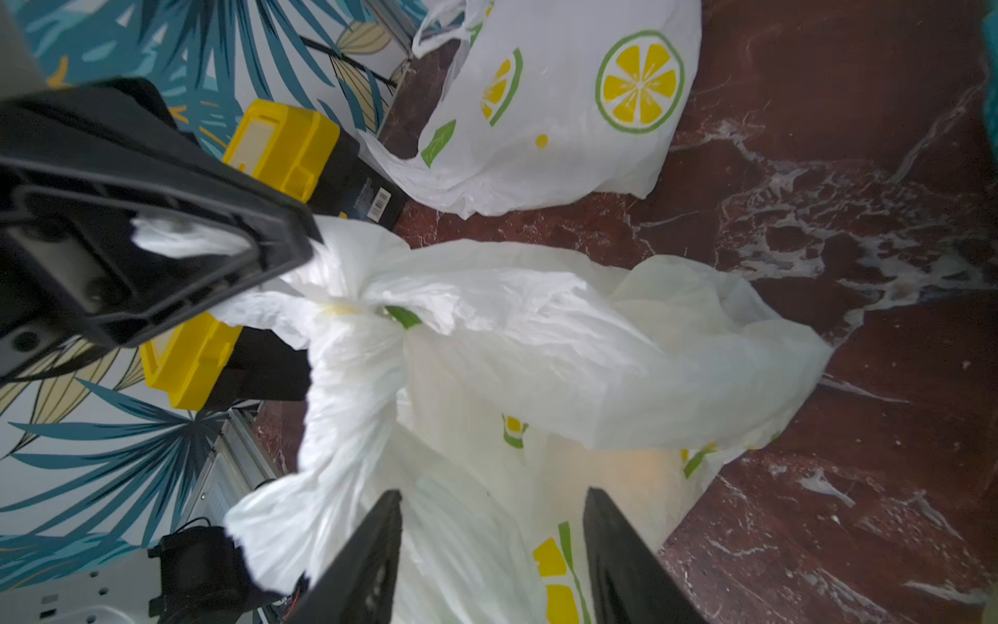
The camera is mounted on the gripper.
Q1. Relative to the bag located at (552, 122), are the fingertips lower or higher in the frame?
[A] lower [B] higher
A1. [A]

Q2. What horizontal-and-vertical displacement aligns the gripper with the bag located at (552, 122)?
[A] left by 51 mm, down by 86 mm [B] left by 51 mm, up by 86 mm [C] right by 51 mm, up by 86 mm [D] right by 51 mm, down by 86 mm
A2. [C]

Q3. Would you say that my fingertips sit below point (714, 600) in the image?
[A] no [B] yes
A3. [A]

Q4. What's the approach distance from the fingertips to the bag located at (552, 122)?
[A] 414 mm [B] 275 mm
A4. [B]

